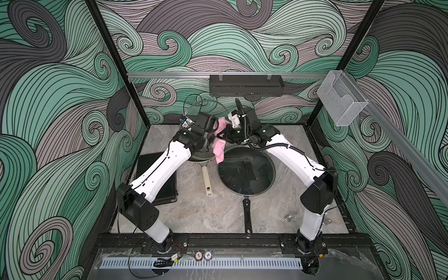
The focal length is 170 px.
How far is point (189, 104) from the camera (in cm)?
116.2
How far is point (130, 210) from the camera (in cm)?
45.7
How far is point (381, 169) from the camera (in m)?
0.723
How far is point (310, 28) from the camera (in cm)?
81.2
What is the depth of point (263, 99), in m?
1.123
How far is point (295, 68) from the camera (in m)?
0.961
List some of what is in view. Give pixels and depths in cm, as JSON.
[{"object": "aluminium side rail", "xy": [438, 178], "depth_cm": 51.5}, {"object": "small metal knob", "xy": [287, 218], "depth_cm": 80.4}, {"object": "black flat case", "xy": [167, 190], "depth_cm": 49.4}, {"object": "black base rail", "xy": [321, 242], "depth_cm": 74.9}, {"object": "white slotted cable duct", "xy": [106, 264], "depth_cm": 71.1}]
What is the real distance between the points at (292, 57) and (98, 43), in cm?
96.1
